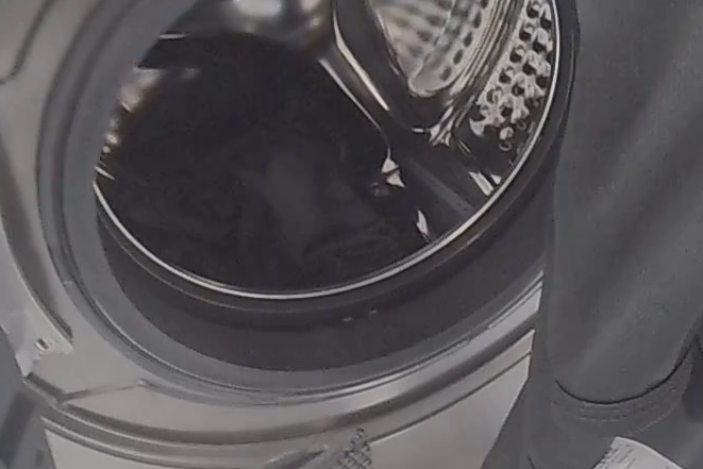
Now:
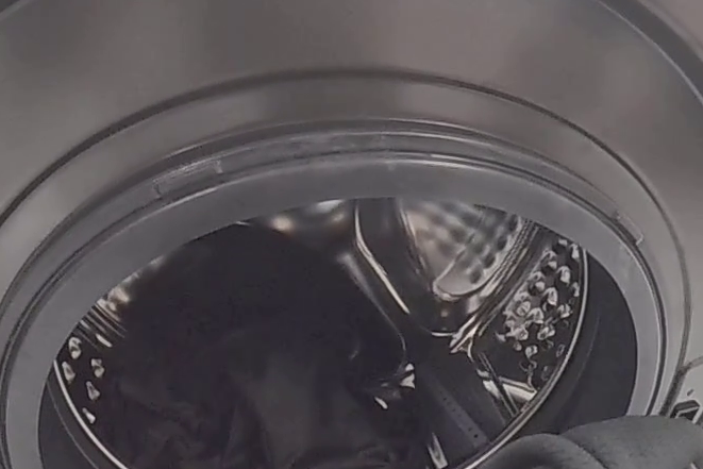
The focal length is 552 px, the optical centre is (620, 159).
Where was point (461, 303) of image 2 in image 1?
[436, 99]
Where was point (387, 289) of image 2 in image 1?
[367, 89]
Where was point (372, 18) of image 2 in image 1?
out of view
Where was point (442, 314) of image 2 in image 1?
[420, 110]
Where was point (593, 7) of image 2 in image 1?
out of view
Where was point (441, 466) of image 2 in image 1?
[430, 235]
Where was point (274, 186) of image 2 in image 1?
out of view
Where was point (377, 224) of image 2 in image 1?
[355, 26]
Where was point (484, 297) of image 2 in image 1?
[457, 91]
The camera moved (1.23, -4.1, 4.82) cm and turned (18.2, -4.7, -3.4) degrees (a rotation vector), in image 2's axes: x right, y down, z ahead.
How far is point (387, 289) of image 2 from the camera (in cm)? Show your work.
Same point in image 1: (367, 89)
Lens distortion: too large to triangulate
Estimated depth ≈ 51.3 cm
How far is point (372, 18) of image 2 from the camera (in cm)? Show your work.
Same point in image 1: out of view, so can't triangulate
Estimated depth ≈ 15.6 cm
